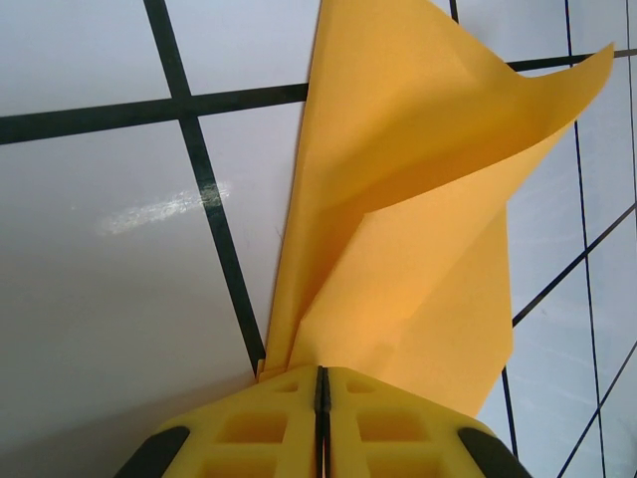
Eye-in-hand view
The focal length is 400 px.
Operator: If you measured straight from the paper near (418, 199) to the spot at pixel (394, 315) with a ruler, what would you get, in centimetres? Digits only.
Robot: 3.3
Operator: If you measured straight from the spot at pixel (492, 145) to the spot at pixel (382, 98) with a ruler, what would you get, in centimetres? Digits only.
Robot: 4.8
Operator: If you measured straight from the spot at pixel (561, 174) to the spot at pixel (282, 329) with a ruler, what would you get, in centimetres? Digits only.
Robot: 17.0
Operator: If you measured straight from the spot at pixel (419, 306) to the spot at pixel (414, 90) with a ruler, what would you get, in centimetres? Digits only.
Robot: 6.3
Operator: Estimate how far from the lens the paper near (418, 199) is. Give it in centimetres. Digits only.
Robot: 9.9
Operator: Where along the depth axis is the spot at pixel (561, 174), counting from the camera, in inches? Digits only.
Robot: 7.5
